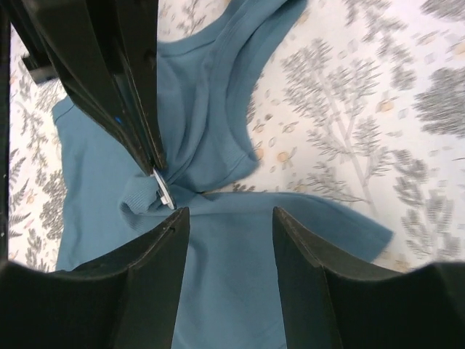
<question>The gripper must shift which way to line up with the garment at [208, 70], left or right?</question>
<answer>left</answer>
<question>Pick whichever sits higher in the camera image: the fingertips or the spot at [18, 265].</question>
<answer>the fingertips</answer>
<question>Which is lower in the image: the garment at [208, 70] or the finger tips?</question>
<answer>the finger tips</answer>
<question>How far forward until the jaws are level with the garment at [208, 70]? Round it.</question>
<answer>19 cm</answer>
